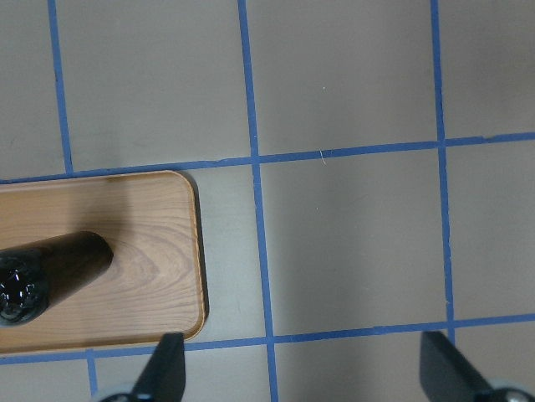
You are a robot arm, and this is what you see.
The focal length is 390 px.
<question>In which direction and by how much should the end effector translate sideways to align with the bottle? Use inches. Positive means right.</question>
<answer>-8.9</answer>
<question>How far is the bottle beyond where the jaws currently end, along the gripper axis? Use inches.</question>
<answer>7.8</answer>
